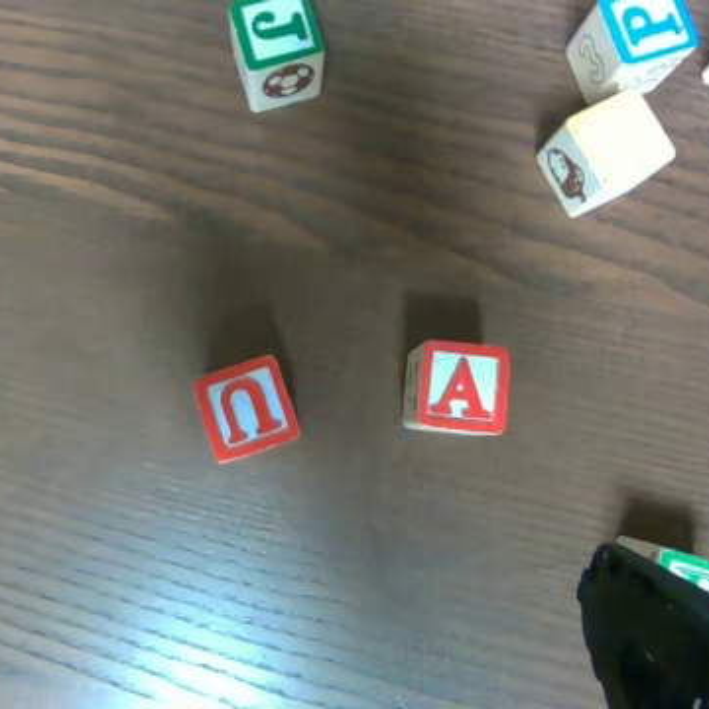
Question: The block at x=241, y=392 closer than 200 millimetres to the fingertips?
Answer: yes

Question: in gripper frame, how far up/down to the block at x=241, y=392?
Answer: down by 35 millimetres

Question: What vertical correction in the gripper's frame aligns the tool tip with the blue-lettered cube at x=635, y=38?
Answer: up by 74 millimetres

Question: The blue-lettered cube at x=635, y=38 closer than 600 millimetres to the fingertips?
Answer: yes

